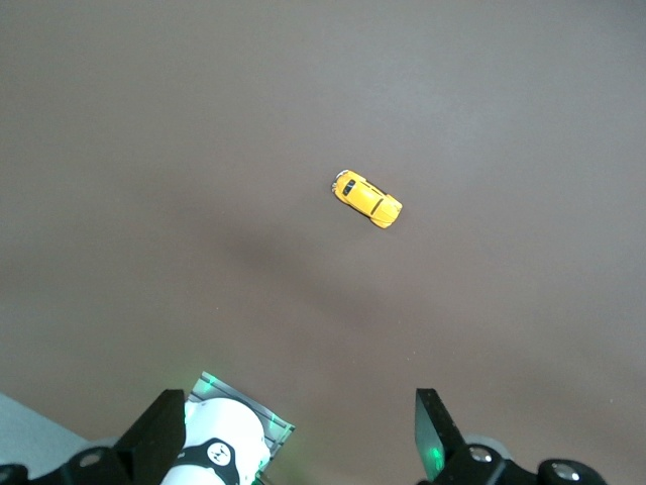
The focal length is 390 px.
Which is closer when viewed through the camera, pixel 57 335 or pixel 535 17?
pixel 535 17

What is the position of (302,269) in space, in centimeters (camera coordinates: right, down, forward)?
(-3.9, 3.6, 64.2)

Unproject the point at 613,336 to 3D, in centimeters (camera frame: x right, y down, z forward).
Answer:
(46.3, 14.5, 62.5)

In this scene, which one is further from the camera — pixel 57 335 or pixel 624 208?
pixel 57 335

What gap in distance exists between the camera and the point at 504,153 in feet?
1.887

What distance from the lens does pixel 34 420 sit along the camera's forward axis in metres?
0.755

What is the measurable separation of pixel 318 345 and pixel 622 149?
21.65 inches

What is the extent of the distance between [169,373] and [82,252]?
26.1 cm

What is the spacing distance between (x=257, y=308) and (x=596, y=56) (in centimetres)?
62.5

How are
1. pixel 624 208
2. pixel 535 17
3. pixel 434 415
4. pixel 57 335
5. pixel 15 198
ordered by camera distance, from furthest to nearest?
pixel 57 335
pixel 15 198
pixel 624 208
pixel 535 17
pixel 434 415

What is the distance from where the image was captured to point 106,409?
2.421 ft

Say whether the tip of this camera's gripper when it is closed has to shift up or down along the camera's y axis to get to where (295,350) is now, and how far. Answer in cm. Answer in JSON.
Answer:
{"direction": "down", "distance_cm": 11.6}

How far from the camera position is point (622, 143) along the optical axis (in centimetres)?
55.9

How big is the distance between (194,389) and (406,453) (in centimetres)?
40.3

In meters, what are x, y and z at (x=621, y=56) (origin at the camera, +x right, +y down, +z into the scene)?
(0.405, -0.262, 0.534)

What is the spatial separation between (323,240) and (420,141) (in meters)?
0.211

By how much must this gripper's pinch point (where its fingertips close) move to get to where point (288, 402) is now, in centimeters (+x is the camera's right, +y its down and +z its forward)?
(-5.8, 21.7, 53.6)

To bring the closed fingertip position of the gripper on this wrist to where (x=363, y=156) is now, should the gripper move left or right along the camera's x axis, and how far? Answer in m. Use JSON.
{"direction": "right", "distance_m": 0.068}

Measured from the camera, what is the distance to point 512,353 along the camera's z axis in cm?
64.5

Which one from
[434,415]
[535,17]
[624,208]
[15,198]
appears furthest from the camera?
[15,198]

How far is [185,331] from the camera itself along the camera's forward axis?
685 mm

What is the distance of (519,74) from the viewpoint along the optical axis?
1.802ft

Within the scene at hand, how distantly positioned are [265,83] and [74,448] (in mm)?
777

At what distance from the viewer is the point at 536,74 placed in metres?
0.547

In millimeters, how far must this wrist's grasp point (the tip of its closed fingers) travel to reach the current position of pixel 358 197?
433

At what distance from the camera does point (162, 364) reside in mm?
705

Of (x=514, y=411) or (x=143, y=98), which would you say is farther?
(x=514, y=411)
